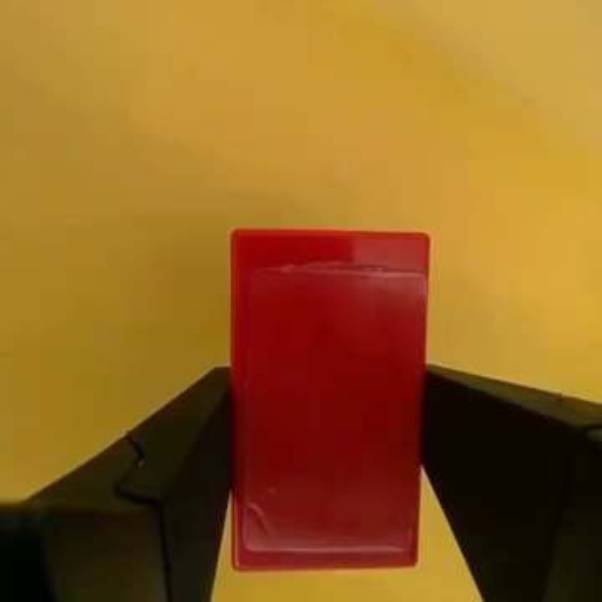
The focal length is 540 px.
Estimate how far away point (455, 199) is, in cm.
15.2
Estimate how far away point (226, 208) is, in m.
0.134
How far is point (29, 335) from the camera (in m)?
0.125
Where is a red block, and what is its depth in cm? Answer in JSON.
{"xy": [331, 286], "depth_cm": 9.4}
